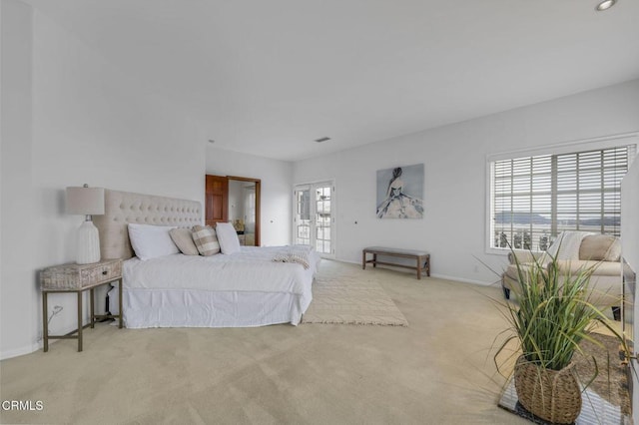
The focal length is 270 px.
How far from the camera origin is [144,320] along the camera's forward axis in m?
2.68

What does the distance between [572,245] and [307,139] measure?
4469mm

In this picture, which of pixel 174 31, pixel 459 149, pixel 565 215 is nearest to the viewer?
pixel 174 31

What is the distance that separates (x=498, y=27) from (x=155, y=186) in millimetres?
4249

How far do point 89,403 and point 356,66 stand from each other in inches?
137

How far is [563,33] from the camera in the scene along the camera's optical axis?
2.36 meters

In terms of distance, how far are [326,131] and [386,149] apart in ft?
4.60

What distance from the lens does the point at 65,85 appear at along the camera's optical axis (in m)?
2.48

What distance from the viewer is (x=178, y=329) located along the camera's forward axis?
262cm

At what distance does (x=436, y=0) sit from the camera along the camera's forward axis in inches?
79.4

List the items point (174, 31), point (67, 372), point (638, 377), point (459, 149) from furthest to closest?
1. point (459, 149)
2. point (174, 31)
3. point (67, 372)
4. point (638, 377)

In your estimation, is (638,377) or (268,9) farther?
(268,9)

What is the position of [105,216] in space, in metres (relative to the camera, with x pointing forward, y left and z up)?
(2.85, 2.27, -0.05)

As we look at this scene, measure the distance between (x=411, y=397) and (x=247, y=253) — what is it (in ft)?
8.44

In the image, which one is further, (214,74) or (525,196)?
(525,196)

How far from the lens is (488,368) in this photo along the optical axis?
1.96m

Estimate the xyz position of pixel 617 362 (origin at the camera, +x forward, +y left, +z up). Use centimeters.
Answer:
(209, -232, -117)

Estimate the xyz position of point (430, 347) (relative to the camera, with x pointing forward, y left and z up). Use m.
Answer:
(2.27, -0.94, -1.14)

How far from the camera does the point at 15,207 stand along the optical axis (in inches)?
82.7

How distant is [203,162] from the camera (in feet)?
15.7

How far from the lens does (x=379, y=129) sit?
496 cm

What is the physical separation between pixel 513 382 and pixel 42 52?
443 cm
